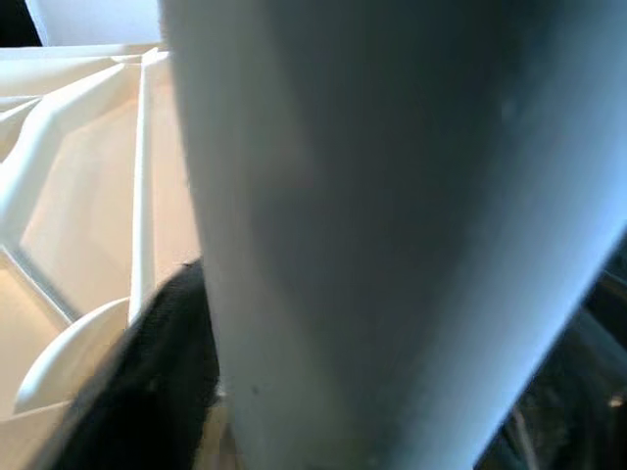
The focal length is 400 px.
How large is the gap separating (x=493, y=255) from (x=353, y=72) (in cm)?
2.8

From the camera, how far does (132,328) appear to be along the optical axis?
66mm

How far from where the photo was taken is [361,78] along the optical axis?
4.2cm

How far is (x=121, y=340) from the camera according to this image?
6.5 centimetres

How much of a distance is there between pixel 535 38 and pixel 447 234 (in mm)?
22

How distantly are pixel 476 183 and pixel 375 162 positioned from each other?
0.039ft

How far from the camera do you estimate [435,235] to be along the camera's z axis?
0.047 meters

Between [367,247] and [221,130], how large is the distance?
0.023 metres

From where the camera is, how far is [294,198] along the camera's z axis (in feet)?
0.159

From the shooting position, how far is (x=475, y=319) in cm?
5.2

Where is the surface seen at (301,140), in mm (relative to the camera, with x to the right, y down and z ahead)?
(-1, -10, 45)

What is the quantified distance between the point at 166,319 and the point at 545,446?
66 millimetres

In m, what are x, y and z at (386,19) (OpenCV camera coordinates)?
(0.007, -0.021, 0.039)

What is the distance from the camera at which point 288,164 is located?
4.7 cm

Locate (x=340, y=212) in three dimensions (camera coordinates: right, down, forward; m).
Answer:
(0.003, -0.002, 0.048)

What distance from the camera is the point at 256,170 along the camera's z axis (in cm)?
4.8

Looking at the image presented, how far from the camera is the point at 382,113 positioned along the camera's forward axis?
4.3 centimetres
